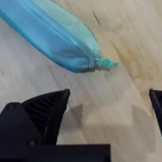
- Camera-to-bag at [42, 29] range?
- 29.4 cm from the camera.
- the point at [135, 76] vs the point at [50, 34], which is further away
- It's the point at [135, 76].
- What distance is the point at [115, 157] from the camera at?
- 33.1 cm.
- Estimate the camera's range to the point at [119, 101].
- That's 34.7 cm.
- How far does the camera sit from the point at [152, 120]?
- Looks like 34.1 cm.
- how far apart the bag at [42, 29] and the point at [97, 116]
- approx 18.3 cm
